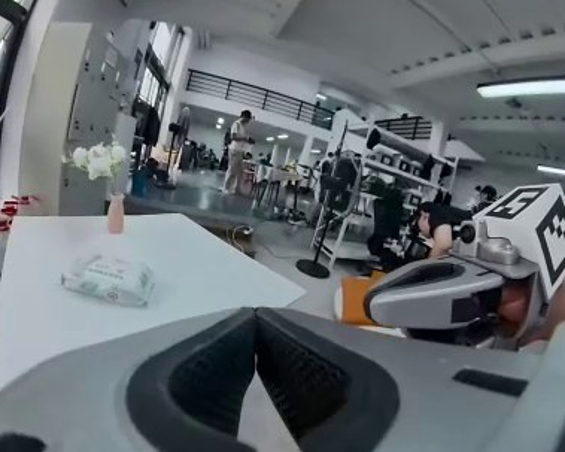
Which one is more in the foreground, the spot at pixel (90, 194) or the pack located at (108, 279)?
the pack located at (108, 279)
The spot at pixel (193, 181) further away than the spot at pixel (433, 84)? Write 1 for yes and 0 for no.
1
distance from camera to the spot at pixel (204, 163)? Round it.
roughly 4.2 m
Can you see whether the spot at pixel (263, 12) or the spot at pixel (137, 137) is farther from the camera?
the spot at pixel (137, 137)
How far does the camera sit from the spot at pixel (306, 118)? Round it.
roughly 4.5 m
What distance is there between the spot at pixel (90, 194) and the spot at pixel (306, 118)? Round it.
roughly 4.3 m
How long would a straight line from the pack located at (108, 279) to the spot at pixel (137, 137) be? Round it.
roughly 3.5 m
